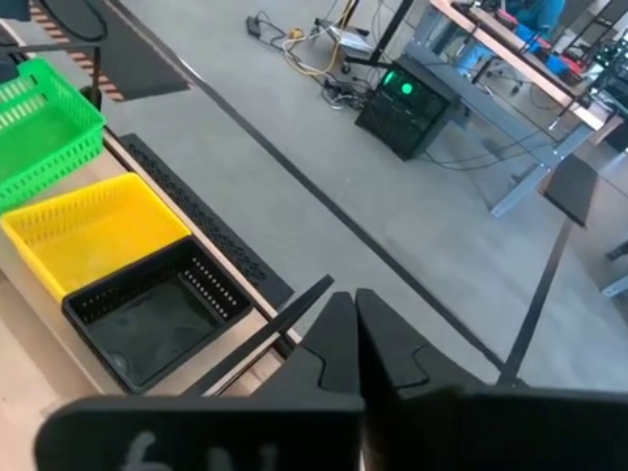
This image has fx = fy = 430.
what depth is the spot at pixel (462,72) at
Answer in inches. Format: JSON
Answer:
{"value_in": 108.8}
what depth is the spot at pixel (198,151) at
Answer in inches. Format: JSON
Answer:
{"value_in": 80.1}
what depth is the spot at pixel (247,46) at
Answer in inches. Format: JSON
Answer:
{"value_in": 116.7}
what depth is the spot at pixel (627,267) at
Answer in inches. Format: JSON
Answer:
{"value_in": 126.4}
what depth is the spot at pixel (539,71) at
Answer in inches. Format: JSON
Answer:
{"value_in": 97.6}
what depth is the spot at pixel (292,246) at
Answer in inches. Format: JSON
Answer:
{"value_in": 74.8}
